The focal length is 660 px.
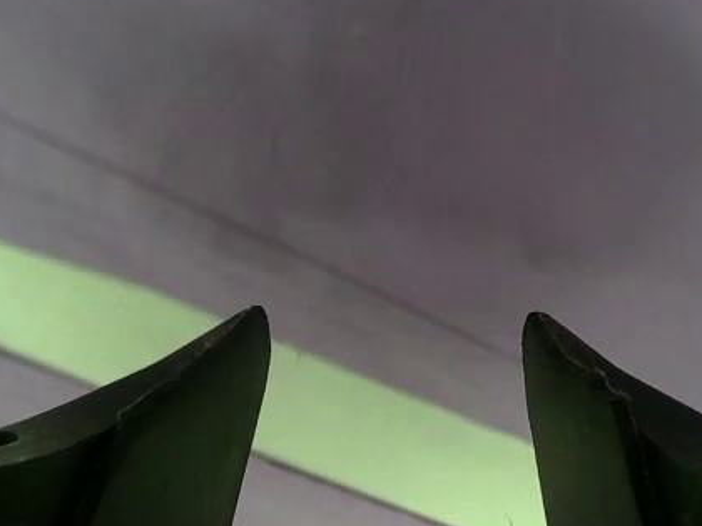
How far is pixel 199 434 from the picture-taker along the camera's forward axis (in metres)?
0.11

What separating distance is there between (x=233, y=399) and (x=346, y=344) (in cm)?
6.2

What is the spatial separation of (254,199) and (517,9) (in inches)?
2.84

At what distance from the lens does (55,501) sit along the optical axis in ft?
0.22

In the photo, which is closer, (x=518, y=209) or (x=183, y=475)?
(x=183, y=475)

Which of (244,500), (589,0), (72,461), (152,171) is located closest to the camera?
(72,461)

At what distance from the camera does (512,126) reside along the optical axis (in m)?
0.14

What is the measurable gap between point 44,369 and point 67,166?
72mm

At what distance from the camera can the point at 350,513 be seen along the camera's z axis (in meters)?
0.24

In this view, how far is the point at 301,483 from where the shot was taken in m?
0.23

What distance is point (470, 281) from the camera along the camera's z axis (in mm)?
168

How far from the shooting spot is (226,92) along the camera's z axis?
0.14 metres

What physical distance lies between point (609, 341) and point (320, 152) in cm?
9.8

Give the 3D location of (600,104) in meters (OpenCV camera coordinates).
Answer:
(0.053, -0.034, 0.135)

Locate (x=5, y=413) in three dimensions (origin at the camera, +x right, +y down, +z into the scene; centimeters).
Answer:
(-10.4, 4.6, 21.0)

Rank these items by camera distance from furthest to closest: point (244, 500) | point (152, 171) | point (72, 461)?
point (244, 500) → point (152, 171) → point (72, 461)

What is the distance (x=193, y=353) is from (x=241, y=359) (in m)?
0.01

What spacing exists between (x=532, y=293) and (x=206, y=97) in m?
0.09

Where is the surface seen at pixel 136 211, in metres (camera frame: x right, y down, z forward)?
(-0.050, -0.012, 0.160)

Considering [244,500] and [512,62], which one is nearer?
[512,62]

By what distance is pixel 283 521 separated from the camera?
244mm

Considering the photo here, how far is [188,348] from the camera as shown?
0.403 ft

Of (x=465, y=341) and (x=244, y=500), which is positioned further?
(x=244, y=500)
